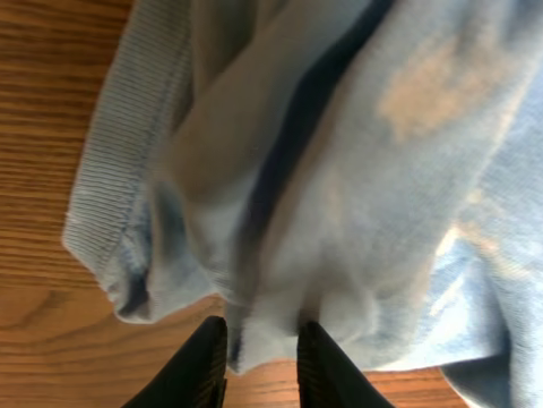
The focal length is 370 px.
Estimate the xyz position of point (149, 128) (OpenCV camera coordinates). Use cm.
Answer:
(-3.4, -2.1, 10.2)

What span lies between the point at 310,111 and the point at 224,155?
25 millimetres

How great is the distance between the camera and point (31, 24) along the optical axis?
89mm

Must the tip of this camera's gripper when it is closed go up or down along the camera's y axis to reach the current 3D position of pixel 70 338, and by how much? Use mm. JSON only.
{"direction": "down", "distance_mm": 21}

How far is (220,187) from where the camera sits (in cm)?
9.9

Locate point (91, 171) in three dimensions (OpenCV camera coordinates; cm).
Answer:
(-5.4, -1.0, 10.8)

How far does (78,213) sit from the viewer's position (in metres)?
0.114

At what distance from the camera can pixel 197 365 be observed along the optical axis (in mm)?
67

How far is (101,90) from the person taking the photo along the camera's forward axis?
0.098 meters

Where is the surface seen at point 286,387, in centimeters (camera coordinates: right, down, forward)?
(0.7, 8.4, 16.7)

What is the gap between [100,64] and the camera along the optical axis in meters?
0.095

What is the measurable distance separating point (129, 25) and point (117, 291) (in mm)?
78

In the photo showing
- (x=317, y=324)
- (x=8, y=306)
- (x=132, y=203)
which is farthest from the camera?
(x=8, y=306)

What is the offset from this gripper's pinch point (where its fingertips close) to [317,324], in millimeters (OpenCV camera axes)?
(13, -6, -9)

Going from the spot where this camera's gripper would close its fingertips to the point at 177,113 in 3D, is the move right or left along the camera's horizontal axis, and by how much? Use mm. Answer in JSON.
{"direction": "left", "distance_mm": 23}

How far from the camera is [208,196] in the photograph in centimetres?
10.0

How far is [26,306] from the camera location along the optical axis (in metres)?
0.138

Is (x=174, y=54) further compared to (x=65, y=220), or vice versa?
(x=65, y=220)

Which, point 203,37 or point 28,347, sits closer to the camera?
point 203,37

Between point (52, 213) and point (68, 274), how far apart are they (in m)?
0.026

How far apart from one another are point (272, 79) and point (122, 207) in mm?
59

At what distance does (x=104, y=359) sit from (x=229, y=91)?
0.129 m

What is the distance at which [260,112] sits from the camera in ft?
0.311

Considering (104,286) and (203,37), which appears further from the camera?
(104,286)

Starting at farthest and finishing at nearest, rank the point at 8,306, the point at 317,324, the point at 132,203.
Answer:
the point at 8,306, the point at 132,203, the point at 317,324

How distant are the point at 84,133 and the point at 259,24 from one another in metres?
0.058

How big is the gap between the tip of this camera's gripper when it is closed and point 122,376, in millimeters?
101
